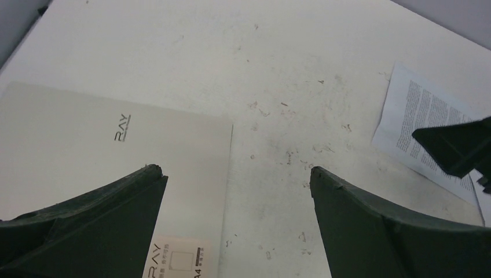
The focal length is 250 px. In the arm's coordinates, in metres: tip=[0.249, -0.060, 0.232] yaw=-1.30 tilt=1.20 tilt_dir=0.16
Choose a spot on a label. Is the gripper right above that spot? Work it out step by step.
Label: at (176, 257)
Spot straight below the gripper: (199, 197)
Error right in the image ≈ -0.026 m
Error up in the image ≈ -0.078 m
Image right, in the arm's axes = (cos(yaw), sin(yaw)) = (cos(-1.30), sin(-1.30)) = (0.267, -0.964)
Image up, in the arm's axes = (-sin(yaw), cos(yaw)) = (0.964, 0.267)
Move = error right × image right + error up × image up = -0.026 × (0.267, -0.964) + (-0.078) × (0.964, 0.267) = (-0.082, 0.004) m
Goal = tip + move = (0.249, -0.060) + (-0.082, 0.004) = (0.167, -0.056) m
Distance to move = √((-0.082)² + 0.004²) = 0.082 m
Lined up (within 0.02 m)? 0.082 ≥ 0.02, so no
